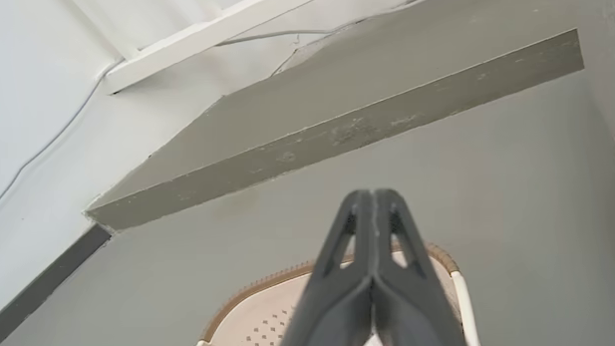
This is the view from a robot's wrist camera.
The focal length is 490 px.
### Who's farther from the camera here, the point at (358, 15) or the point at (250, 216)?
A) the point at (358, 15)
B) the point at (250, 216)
A)

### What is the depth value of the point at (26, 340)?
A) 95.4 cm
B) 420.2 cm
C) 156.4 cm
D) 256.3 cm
A)

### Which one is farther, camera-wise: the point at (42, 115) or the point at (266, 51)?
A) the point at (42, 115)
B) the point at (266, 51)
B)

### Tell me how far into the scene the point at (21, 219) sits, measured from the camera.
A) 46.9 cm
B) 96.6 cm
B)

